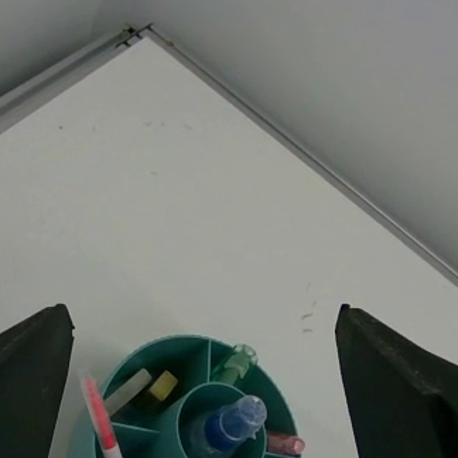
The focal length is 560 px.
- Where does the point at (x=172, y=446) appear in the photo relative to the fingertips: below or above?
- below
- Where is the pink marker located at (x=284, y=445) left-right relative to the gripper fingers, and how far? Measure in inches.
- right 1.8 in
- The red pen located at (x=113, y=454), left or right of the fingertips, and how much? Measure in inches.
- left 2.4 in
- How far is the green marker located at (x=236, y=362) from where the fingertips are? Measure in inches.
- 10.0 in
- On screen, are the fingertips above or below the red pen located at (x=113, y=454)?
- above
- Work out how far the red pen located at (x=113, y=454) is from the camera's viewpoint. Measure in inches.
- 12.8 in
